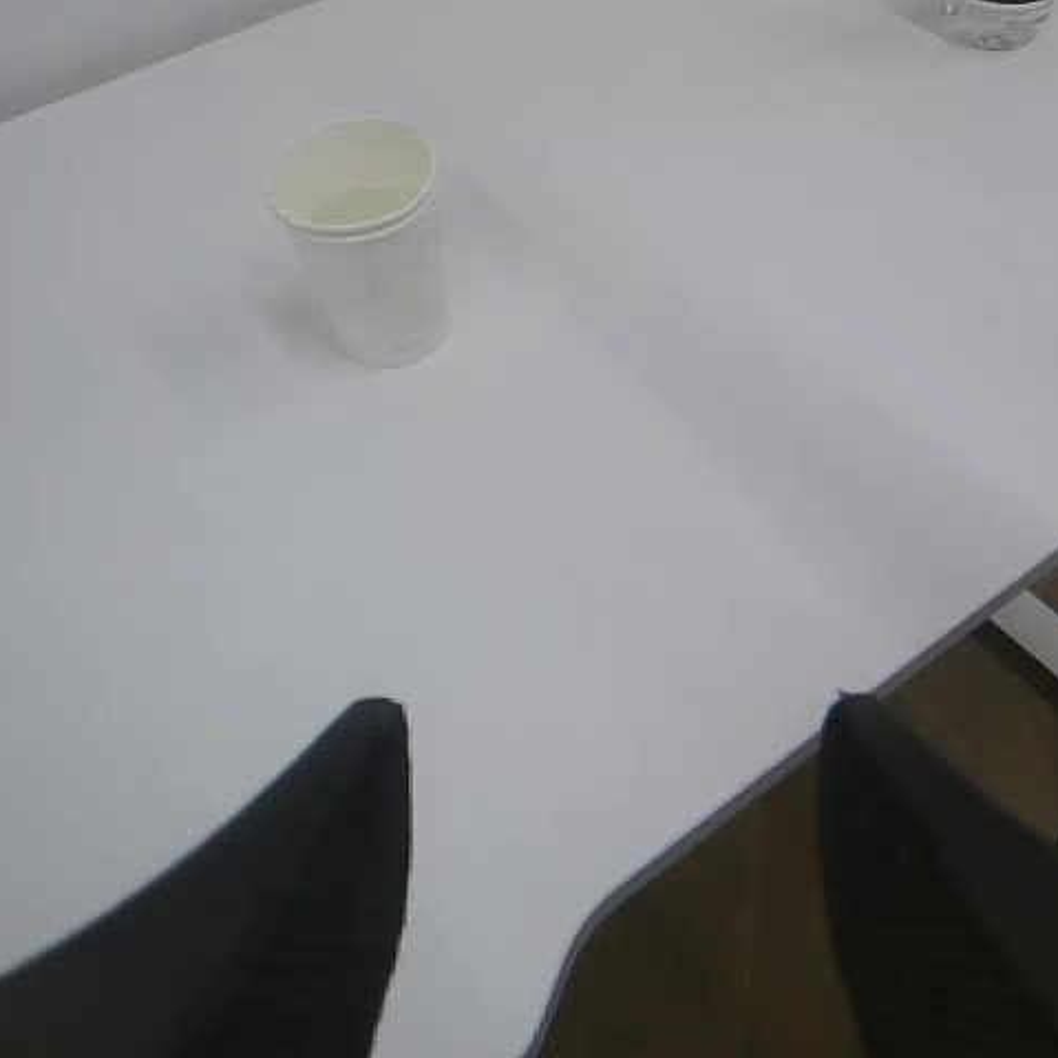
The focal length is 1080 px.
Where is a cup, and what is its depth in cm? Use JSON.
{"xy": [356, 184], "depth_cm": 47.0}
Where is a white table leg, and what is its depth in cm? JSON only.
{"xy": [1043, 632], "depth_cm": 110.9}
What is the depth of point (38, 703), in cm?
40.0
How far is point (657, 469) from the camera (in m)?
0.448
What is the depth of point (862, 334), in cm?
48.7
